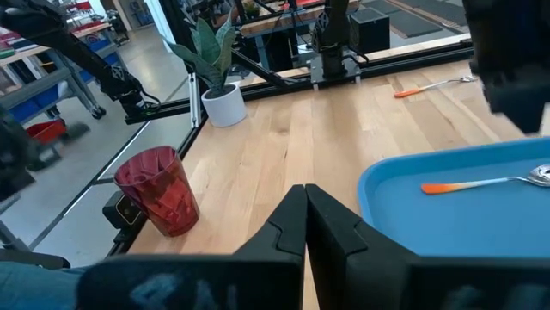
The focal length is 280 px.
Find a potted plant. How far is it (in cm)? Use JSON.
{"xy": [209, 61], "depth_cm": 63.6}
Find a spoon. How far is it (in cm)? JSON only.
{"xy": [537, 177], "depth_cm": 33.3}
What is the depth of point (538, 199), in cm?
31.9
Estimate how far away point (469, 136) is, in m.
0.438
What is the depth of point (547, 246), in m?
0.274
